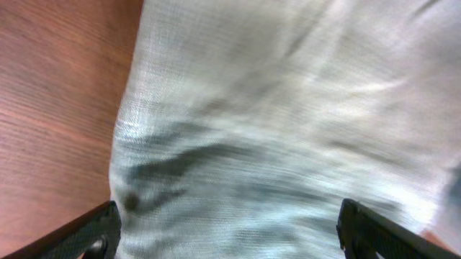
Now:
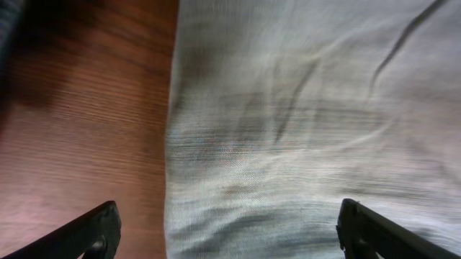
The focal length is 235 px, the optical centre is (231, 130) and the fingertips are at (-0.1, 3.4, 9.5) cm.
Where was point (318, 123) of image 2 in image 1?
[337, 52]
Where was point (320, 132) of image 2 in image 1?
[336, 64]
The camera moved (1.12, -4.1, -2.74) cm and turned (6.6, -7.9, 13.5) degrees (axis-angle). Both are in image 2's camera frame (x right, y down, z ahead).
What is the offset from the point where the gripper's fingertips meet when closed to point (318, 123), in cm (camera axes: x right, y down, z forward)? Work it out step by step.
Same point in image 1: (337, 52)
Lens distortion: small
Corrected for the turn = (337, 52) rotated by (-6.6, 7.9, -13.5) degrees = (354, 50)
Disparity in y = 50 - 123 = -73 px
Pixels from centre = 50 - 130 = -80 px
Depth = (focal length * move down - pixels from centre * move ahead) / disparity = (235 * (-4.1) - (-80) * (-2.74)) / (-73) = (-963.5 - 219.2) / (-73) = -1182.7 / (-73) = 16.2 cm
Right of the camera = (x - centre x) * depth / focal length = (318 - 231) * 16.2 / 235 = 6.0 cm
Down from the camera = (y - centre y) * depth / focal length = (123 - 130) * 16.2 / 235 = -0.5 cm
From the fingertips = (right, down, depth) - fingertips = (6.0, -0.5, 16.2) - (-0.1, 3.4, 9.5) = (6.1, -3.9, 6.7) cm
If I closed now, would that point be between the fingertips? no
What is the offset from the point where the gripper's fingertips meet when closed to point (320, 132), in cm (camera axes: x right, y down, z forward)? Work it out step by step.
Same point in image 1: (336, 64)
Lens distortion: small
Corrected for the turn = (336, 64) rotated by (-6.6, 7.9, -13.5) degrees = (357, 62)
Disparity in y = 62 - 132 = -70 px
Pixels from centre = 62 - 130 = -68 px
Depth = (focal length * move down - pixels from centre * move ahead) / disparity = (235 * (-4.1) - (-68) * (-2.74)) / (-70) = (-963.5 - 186.32) / (-70) = -1149.82 / (-70) = 16.4 cm
Right of the camera = (x - centre x) * depth / focal length = (320 - 231) * 16.4 / 235 = 6.2 cm
Down from the camera = (y - centre y) * depth / focal length = (132 - 130) * 16.4 / 235 = 0.1 cm
From the fingertips = (right, down, depth) - fingertips = (6.2, 0.1, 16.4) - (-0.1, 3.4, 9.5) = (6.3, -3.3, 6.9) cm
If I closed now, would that point be between the fingertips? no
